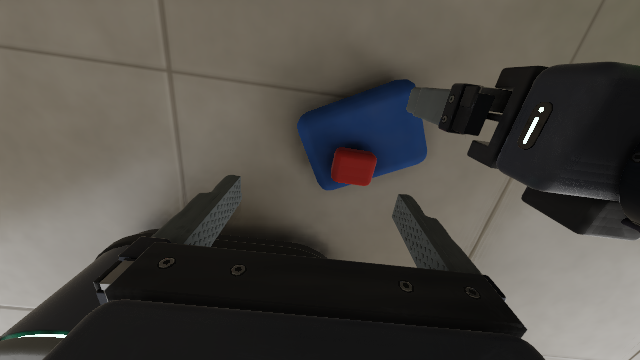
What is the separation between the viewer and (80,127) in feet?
1.256

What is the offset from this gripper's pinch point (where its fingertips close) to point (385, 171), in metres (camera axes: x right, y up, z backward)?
(0.102, 0.025, -0.187)

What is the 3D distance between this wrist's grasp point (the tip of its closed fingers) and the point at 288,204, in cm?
28.7

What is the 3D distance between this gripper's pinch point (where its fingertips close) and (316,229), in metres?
0.315

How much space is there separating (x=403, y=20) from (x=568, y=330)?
2.822ft

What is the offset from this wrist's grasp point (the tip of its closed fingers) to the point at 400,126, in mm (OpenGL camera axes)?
(114, 88, -157)

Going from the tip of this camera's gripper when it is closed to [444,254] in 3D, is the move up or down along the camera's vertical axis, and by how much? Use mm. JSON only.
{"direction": "down", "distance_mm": 22}

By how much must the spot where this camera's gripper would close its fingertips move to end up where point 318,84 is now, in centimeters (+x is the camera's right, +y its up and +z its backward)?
(-0.2, 16.1, -19.0)

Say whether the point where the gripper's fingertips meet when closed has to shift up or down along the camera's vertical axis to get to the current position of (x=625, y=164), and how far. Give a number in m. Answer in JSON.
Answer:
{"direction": "up", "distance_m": 0.018}

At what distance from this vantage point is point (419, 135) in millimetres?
327

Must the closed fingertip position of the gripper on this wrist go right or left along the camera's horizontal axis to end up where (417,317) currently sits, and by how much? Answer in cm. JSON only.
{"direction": "right", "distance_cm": 2.6}

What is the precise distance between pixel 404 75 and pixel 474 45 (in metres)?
0.104

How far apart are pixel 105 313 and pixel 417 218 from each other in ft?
0.437

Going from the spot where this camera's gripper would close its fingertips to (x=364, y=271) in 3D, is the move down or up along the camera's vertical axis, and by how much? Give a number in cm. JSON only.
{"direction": "down", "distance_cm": 1.7}

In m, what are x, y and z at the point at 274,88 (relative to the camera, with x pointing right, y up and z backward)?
(-0.072, 0.144, -0.356)

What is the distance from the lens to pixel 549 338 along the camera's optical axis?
0.606 m

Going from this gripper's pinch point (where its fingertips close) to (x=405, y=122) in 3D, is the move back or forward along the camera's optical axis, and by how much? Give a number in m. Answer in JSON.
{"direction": "forward", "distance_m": 0.154}

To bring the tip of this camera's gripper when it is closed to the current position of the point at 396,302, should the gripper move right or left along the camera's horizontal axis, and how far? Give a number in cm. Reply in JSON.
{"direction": "right", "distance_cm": 2.2}

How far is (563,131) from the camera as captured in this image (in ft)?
0.268

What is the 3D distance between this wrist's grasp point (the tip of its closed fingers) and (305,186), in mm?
264
